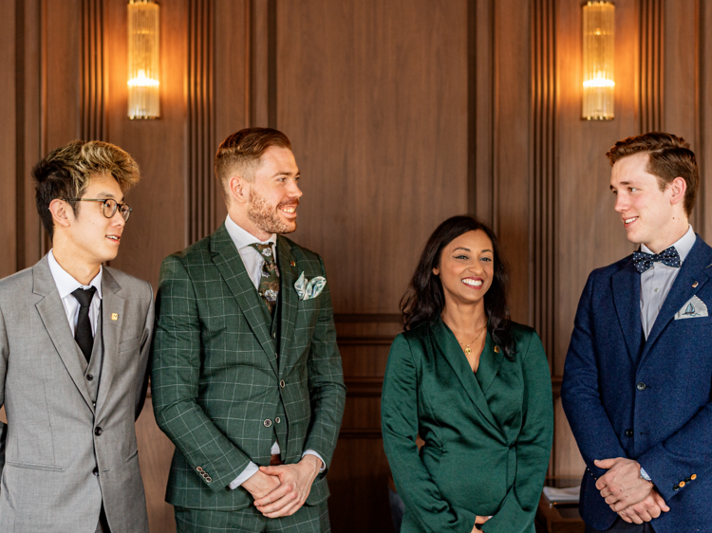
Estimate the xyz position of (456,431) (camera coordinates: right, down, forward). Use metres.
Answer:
(0.35, 0.58, 2.21)

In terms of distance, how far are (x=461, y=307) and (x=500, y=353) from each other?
0.22 metres

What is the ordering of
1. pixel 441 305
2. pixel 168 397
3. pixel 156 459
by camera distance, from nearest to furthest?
pixel 168 397
pixel 441 305
pixel 156 459

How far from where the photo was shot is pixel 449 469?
85.5 inches

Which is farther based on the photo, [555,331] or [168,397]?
[555,331]

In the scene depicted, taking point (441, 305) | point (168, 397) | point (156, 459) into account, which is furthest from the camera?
point (156, 459)

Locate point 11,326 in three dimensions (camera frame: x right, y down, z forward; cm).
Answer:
(-105, 18, 193)

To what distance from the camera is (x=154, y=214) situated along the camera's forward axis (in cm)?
333

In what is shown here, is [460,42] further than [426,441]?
Yes

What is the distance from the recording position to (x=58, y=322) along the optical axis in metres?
1.96

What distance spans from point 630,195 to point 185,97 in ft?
7.30

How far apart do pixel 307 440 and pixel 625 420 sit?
111 cm

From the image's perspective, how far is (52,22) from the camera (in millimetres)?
3287

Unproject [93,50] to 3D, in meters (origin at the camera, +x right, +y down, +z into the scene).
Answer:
(-1.35, -1.11, 3.27)

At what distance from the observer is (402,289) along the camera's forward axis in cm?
341

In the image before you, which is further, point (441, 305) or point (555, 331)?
point (555, 331)

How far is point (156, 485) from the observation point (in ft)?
10.6

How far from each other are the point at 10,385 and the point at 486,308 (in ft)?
5.43

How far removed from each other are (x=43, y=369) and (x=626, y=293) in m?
1.97

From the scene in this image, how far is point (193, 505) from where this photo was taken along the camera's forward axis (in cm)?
211

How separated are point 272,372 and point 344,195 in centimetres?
143

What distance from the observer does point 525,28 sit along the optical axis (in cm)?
334

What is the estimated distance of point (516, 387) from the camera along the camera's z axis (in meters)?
2.26
